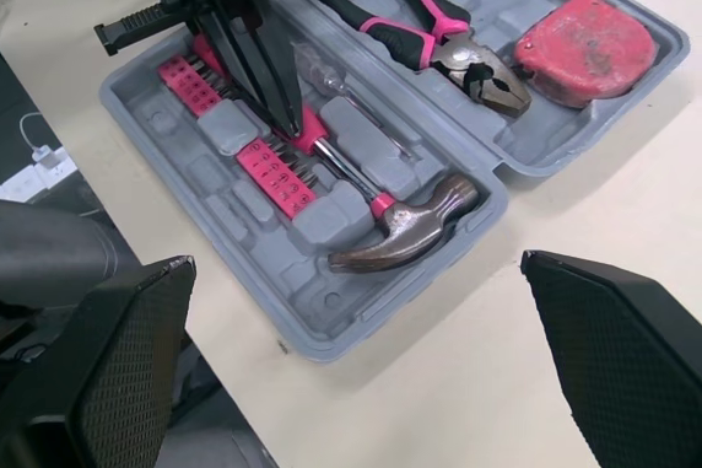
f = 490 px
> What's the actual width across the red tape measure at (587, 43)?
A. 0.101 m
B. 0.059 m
B.
